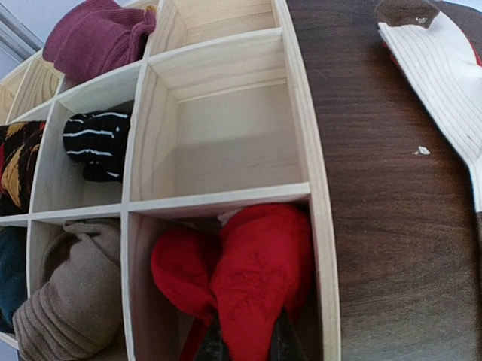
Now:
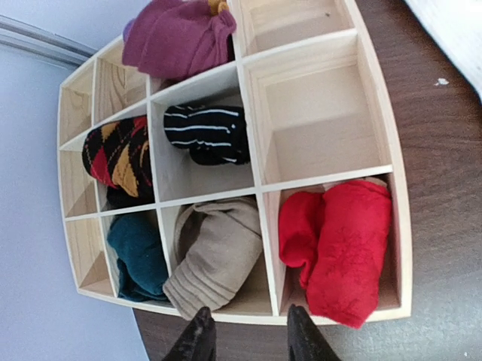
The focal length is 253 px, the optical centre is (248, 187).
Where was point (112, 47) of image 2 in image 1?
hidden
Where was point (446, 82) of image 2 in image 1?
[428, 151]
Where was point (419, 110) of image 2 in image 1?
[391, 182]
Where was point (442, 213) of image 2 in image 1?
[404, 317]
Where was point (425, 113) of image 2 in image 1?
[398, 187]
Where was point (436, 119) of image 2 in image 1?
[411, 195]
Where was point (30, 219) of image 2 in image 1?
out of view
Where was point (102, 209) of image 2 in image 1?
out of view
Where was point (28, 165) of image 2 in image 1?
out of view
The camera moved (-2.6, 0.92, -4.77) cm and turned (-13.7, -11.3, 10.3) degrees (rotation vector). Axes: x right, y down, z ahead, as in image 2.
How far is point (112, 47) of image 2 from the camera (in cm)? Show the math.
In image 1: hidden, so can't triangulate
Depth by eye: about 22.0 cm
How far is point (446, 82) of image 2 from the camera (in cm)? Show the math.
In image 1: (428, 151)
Lens distortion: too large to triangulate
Depth by eye: about 14.5 cm
